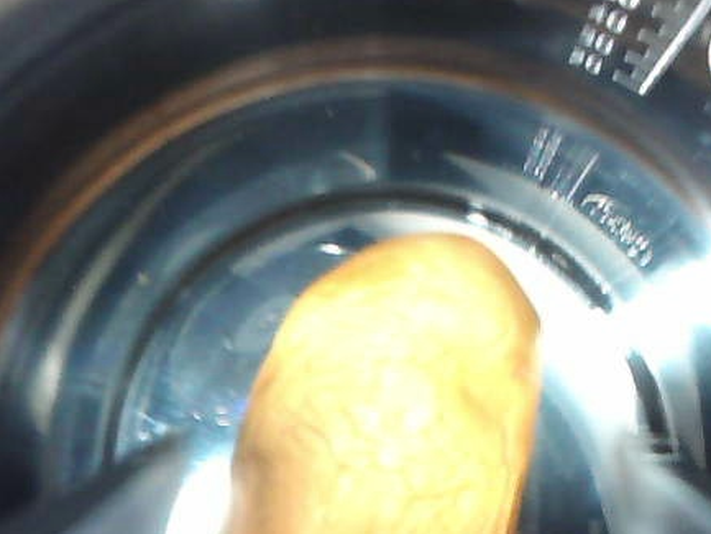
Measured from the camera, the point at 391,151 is 182 millimetres away.
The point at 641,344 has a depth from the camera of 179 millimetres.
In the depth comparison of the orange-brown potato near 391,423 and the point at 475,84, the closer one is the orange-brown potato near 391,423.
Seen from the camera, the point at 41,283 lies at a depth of 165 millimetres.
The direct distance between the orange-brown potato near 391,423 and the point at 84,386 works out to 102 millimetres.
